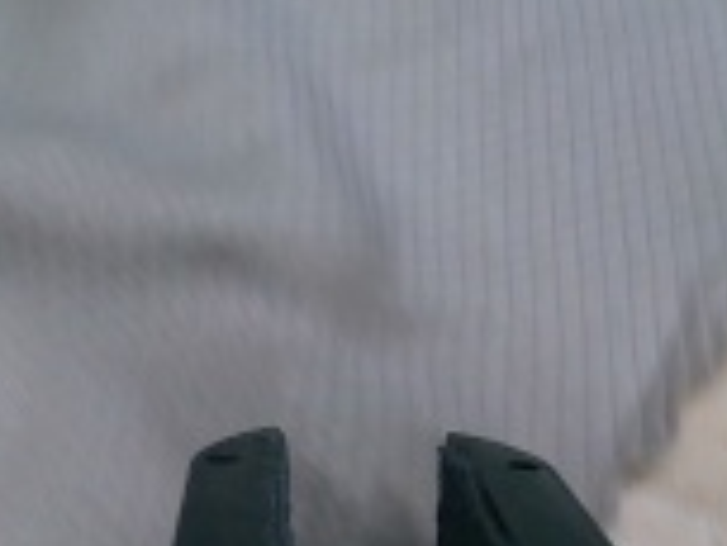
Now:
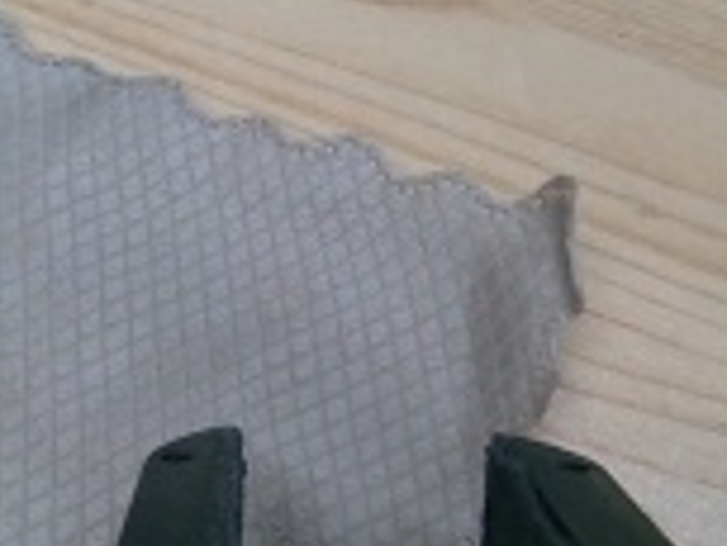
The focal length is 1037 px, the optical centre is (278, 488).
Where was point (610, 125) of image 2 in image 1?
out of view
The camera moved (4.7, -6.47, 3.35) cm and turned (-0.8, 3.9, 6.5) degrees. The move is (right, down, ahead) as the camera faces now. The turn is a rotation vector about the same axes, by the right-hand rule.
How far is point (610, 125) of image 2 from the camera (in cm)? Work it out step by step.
Same point in image 1: out of view, so can't triangulate
Estimated depth ≈ 14.2 cm
